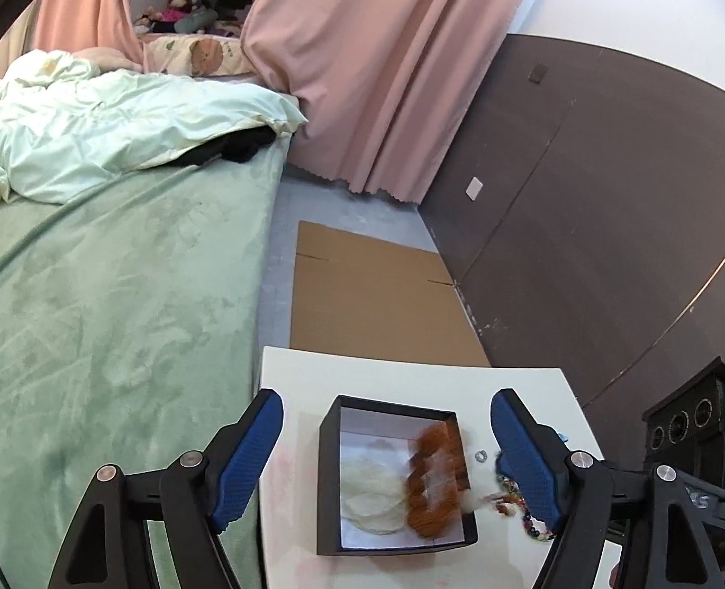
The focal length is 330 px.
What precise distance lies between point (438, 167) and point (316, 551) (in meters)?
1.704

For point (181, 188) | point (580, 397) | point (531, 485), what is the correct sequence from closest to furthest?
point (531, 485) < point (181, 188) < point (580, 397)

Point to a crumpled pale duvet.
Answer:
[91,123]

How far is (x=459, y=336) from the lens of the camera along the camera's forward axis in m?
1.133

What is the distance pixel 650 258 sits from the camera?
559 mm

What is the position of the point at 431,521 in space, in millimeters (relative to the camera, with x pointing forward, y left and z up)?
(190, -47, -164)

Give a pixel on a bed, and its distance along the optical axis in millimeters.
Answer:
[118,308], 268 millimeters

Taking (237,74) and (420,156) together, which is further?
(420,156)

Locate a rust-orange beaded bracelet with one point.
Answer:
(435,482)

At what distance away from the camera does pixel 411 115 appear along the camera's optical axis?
137.5 cm

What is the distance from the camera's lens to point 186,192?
0.456 meters

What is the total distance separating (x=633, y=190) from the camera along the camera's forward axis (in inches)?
23.95

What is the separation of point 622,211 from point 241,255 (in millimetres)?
898

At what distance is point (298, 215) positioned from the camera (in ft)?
4.499

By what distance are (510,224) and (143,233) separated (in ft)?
3.688

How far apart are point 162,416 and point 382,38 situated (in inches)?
59.12

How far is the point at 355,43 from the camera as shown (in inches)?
43.99

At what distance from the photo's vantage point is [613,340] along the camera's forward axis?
25.05 inches

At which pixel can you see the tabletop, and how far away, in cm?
(382, 377), 33.3 cm

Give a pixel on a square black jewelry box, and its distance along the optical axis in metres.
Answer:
(329, 493), 0.189 metres

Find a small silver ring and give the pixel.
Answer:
(481, 456)

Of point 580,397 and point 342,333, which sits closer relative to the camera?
point 580,397

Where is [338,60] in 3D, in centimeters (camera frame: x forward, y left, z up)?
(117.7, 12.6, 104.3)
